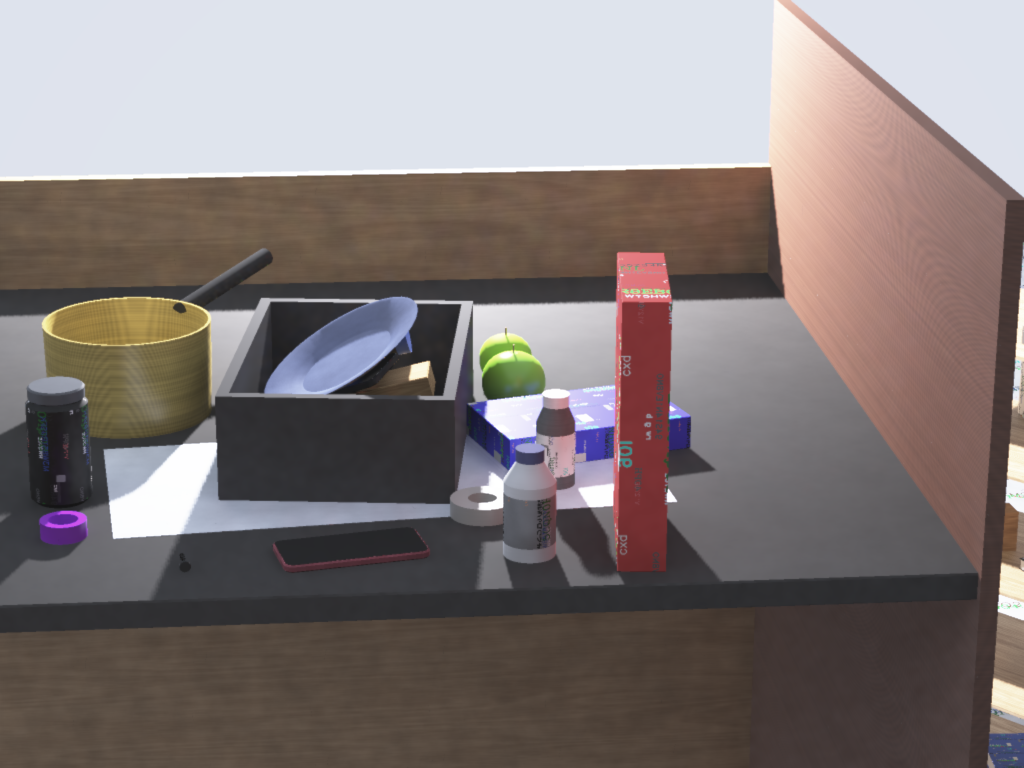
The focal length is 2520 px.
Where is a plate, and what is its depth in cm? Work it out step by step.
Pixel: (344, 348)
Edges: (279, 393), (415, 303)
Size in the image = sqrt((415 - 279)**2 + (393 - 303)**2) = 163 px
True size ~ 18.5 cm
Depth = focal length * true size / size in the image = 2520 * 18.5 / 163 = 286.0 cm
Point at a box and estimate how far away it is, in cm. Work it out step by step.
Pixel: (642, 411)
Edges: (639, 571), (645, 253)
Size in the image = sqrt((645 - 639)**2 + (571 - 253)**2) = 318 px
True size ~ 33.3 cm
Depth = focal length * true size / size in the image = 2520 * 33.3 / 318 = 263.9 cm
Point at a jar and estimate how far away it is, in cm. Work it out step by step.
Pixel: (58, 442)
Edges: (55, 377), (61, 507)
Size in the image = sqrt((61 - 55)**2 + (507 - 377)**2) = 130 px
True size ~ 14.2 cm
Depth = focal length * true size / size in the image = 2520 * 14.2 / 130 = 275.3 cm
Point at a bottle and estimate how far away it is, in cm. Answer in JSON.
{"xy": [557, 436], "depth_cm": 278.0}
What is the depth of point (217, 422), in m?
2.738
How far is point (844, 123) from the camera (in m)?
3.131
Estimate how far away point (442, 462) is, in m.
2.742
